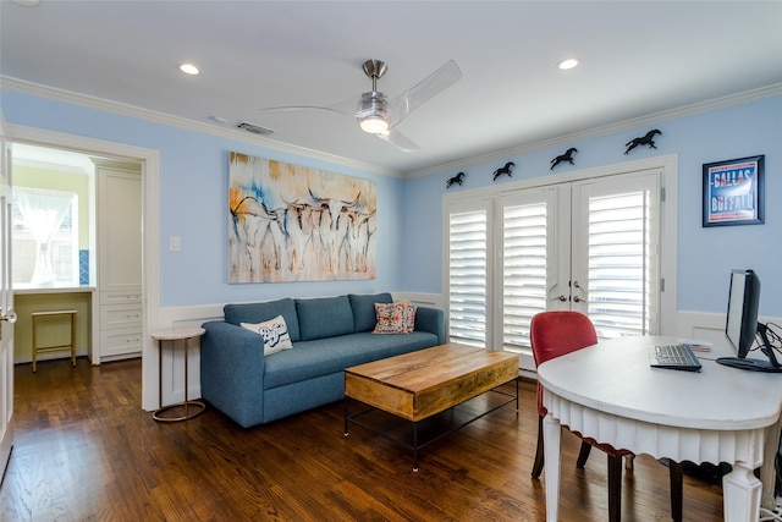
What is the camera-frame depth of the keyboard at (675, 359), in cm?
167.0
